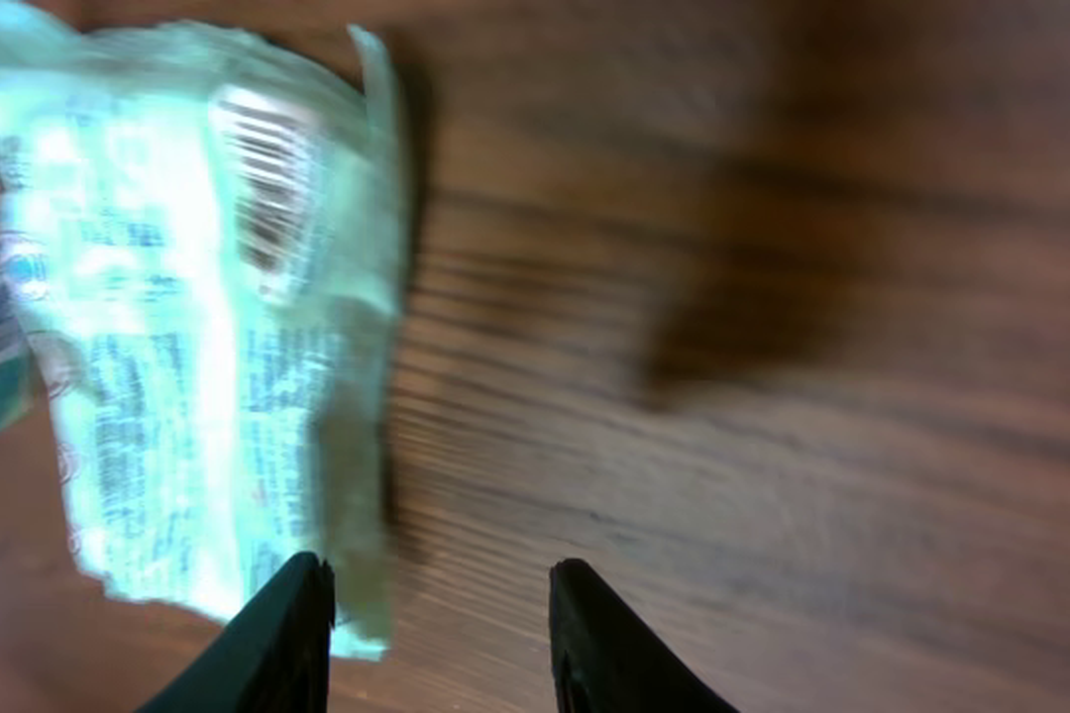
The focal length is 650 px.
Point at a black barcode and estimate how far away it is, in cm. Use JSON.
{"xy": [270, 145], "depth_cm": 8.8}
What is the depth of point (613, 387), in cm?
10.9
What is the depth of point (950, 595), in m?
0.101
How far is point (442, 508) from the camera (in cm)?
13.9
